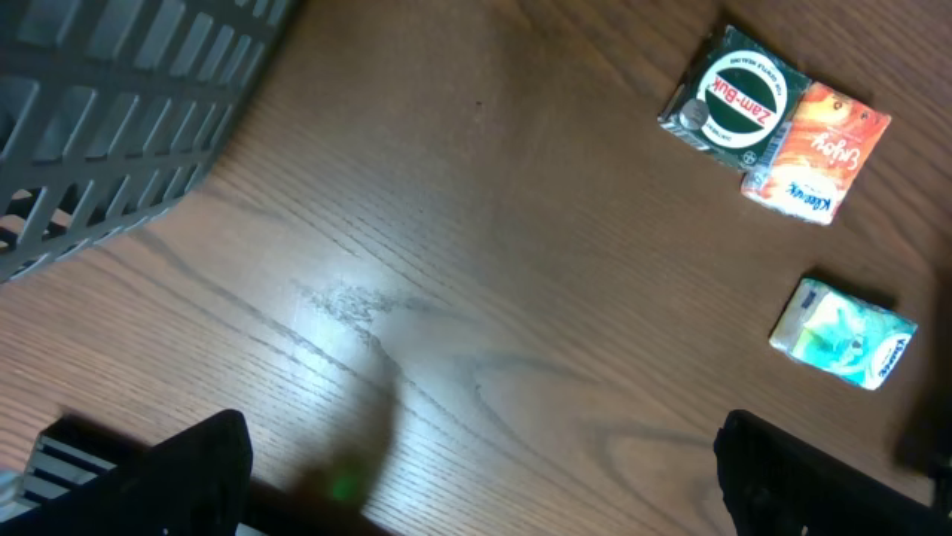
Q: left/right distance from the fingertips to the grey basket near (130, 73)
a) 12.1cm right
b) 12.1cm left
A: b
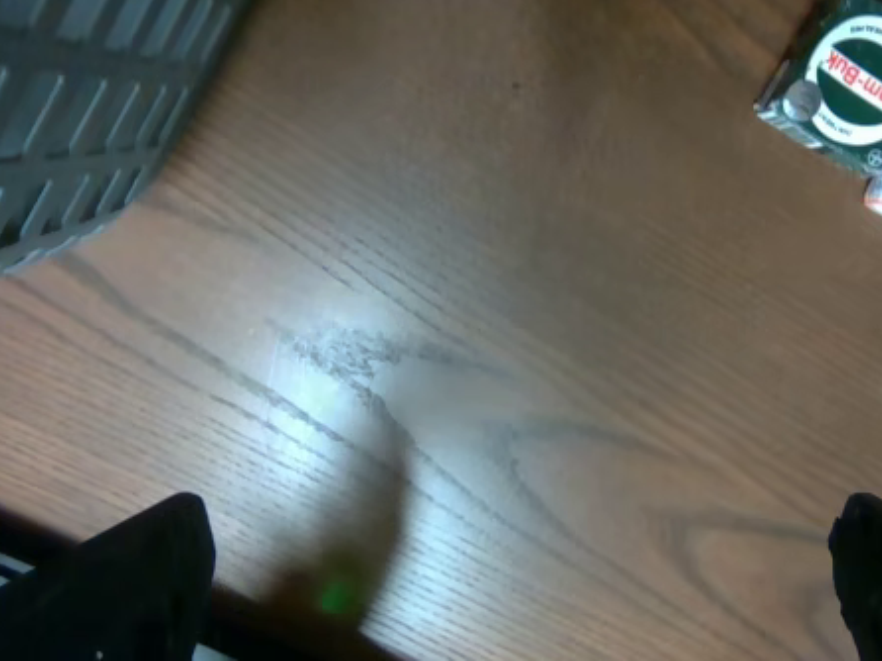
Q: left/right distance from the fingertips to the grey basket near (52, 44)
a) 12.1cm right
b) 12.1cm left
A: b
